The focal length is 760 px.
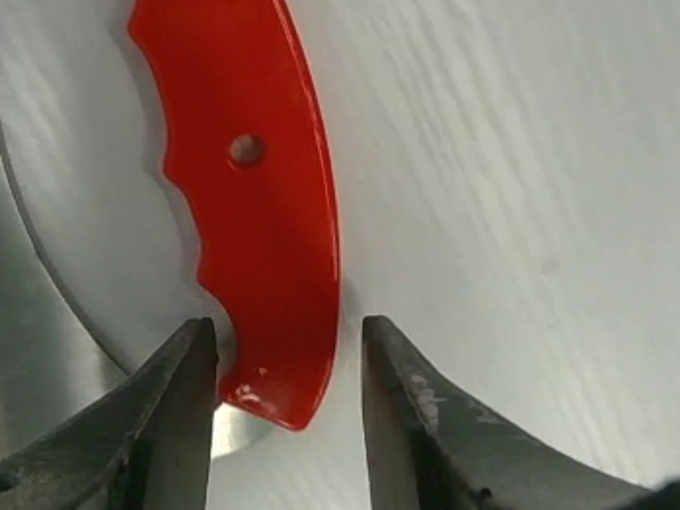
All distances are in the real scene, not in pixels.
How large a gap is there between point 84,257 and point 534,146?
87mm

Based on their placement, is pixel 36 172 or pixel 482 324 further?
pixel 482 324

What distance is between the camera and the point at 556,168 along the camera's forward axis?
0.15m

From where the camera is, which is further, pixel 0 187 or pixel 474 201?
pixel 474 201

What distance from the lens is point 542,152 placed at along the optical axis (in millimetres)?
148

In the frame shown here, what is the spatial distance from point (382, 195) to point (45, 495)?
90mm

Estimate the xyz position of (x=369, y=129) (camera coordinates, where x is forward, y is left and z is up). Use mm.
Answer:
(139, -5, 23)

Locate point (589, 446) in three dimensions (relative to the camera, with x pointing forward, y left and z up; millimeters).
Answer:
(180, -57, -44)

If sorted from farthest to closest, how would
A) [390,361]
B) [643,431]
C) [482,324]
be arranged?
1. [643,431]
2. [482,324]
3. [390,361]

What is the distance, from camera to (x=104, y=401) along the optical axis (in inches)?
3.90

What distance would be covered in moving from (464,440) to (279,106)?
2.63 inches

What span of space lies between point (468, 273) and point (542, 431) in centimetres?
4.6

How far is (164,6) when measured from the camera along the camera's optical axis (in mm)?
119

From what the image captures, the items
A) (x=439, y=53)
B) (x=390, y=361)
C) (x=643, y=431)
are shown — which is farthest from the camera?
(x=643, y=431)

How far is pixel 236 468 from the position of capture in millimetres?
162

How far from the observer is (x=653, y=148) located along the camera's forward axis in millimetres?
153

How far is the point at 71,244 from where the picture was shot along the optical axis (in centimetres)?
13.5

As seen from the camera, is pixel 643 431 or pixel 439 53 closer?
pixel 439 53

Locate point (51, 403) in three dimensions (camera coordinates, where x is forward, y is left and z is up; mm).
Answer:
(147, 57, -29)

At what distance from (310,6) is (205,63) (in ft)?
0.07

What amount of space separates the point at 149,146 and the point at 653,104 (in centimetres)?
9.6

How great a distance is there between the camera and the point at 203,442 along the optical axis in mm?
126

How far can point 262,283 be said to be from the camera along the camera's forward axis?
0.14 metres
